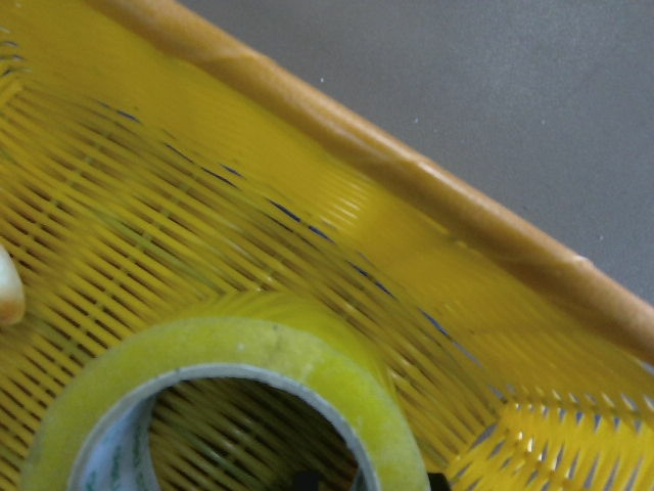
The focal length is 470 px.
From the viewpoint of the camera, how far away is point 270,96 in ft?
0.359

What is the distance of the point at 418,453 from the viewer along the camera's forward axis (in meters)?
0.118

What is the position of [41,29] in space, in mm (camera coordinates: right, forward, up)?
(-86, 141, 64)

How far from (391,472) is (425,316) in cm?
5.9

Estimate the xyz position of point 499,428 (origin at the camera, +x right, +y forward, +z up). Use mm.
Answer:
(59, 163, -63)

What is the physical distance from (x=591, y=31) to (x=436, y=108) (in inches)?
2.45

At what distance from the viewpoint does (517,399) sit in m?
0.160

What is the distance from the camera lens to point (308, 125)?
11.0 centimetres

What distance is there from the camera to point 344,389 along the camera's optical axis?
11.8 cm

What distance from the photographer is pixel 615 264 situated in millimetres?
171

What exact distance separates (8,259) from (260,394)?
3.76 inches

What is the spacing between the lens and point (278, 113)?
0.111 metres

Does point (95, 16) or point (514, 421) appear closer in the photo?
point (95, 16)

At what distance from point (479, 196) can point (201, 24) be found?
0.247 ft

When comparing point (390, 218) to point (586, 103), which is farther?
point (586, 103)

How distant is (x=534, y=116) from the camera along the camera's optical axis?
172 millimetres

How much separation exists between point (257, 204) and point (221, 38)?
0.066 meters

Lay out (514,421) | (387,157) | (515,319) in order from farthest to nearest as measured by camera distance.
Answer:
(514,421) → (515,319) → (387,157)

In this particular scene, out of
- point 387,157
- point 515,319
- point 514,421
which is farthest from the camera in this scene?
point 514,421

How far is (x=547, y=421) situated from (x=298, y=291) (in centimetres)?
9.1

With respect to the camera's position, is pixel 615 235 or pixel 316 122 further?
pixel 615 235

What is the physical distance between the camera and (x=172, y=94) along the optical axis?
134mm

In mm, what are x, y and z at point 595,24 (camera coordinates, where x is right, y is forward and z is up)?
(97, 171, 80)
